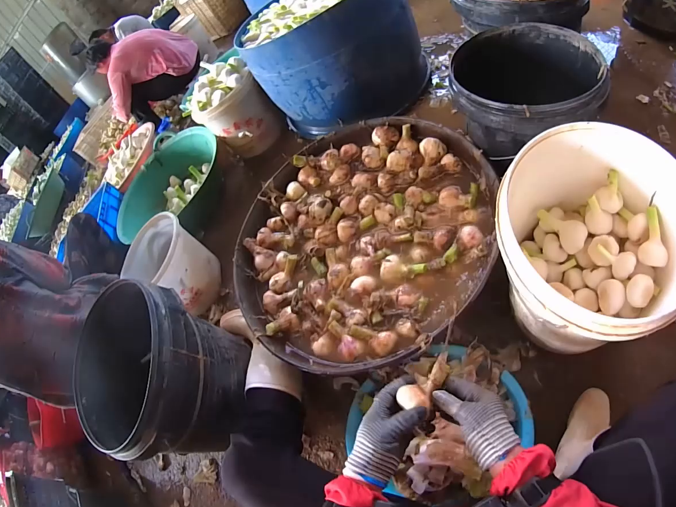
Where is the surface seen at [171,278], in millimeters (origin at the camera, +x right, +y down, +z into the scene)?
(-478, 67, 934)

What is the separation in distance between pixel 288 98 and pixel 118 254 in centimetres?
83.3

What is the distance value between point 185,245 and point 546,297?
92.7 cm

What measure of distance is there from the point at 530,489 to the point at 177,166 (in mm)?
1697

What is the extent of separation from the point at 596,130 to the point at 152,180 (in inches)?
66.75

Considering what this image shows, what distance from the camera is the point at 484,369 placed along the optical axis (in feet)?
1.881

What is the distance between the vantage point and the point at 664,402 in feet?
1.463

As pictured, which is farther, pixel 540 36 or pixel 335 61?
pixel 335 61

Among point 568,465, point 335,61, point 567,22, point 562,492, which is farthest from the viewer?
point 335,61

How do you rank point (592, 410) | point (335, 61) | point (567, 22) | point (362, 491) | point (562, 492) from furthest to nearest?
point (335, 61)
point (567, 22)
point (592, 410)
point (362, 491)
point (562, 492)

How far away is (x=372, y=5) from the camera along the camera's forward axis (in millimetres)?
793

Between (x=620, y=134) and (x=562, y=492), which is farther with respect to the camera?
(x=620, y=134)

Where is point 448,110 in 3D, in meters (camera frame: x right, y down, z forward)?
(0.337, -0.460, 1.024)

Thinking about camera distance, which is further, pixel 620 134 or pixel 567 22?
pixel 567 22

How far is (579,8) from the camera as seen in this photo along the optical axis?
53.9 centimetres

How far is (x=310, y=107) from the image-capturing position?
104.9cm

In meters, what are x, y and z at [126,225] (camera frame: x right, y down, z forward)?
(-0.961, -0.124, 1.393)

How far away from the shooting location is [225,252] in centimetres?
128.6

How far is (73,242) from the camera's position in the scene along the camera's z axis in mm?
997

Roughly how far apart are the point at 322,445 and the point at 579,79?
1059 millimetres

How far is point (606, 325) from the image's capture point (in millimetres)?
316

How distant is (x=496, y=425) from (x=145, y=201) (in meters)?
1.646

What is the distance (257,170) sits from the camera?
148.3 cm
